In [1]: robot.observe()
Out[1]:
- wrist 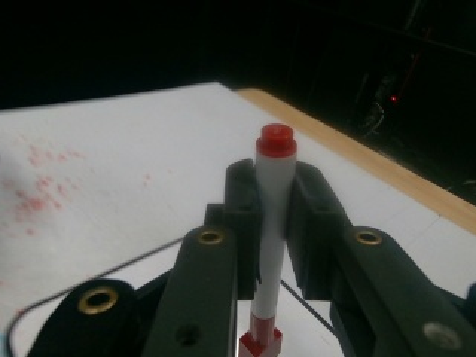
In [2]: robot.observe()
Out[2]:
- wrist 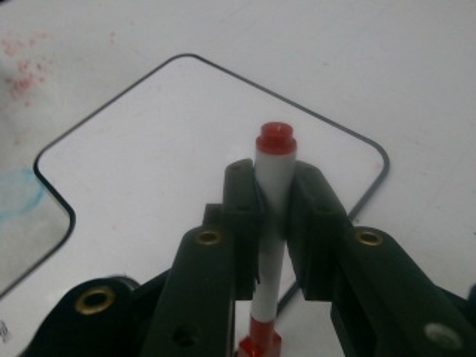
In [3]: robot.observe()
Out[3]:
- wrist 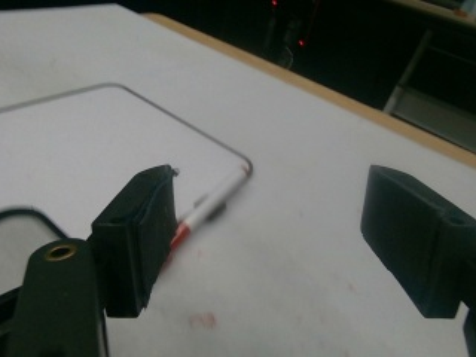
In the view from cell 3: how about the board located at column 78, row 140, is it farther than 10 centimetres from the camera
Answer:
Yep.
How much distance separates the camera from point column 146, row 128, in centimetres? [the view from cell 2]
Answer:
24.2 centimetres.
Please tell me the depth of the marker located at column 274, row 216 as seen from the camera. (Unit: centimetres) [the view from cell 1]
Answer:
9.4 centimetres.
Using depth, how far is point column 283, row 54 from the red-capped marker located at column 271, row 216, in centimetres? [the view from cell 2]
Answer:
21.8 centimetres.
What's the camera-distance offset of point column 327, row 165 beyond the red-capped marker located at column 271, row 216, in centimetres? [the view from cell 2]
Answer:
10.7 centimetres.
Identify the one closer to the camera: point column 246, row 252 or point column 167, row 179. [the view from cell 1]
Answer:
Point column 246, row 252.
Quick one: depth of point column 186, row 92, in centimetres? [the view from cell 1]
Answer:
51.1 centimetres.
